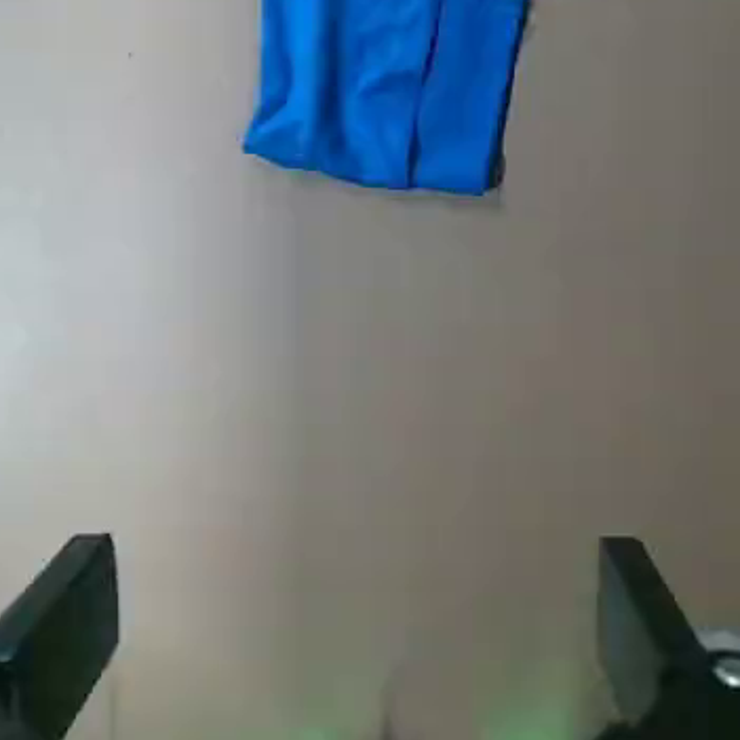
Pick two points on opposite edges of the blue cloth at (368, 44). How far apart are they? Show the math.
True span ≈ 17.1 cm
Opposite edges: (262, 34), (516, 60)
Span in pixels = √((516 − 262)² + (60 − 34)²) = 255 px
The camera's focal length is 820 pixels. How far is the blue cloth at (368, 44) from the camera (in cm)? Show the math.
Distance = focal length × true span ÷ span in pixels = 820 × 17.1 ÷ 255 = 55.0 cm
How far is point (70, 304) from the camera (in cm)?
59.4
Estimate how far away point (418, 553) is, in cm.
62.1
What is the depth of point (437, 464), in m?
0.607
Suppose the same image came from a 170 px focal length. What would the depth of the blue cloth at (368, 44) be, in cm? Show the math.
Distance = focal length × true span ÷ span in pixels = 170 × 17.1 ÷ 255 = 11.4 cm
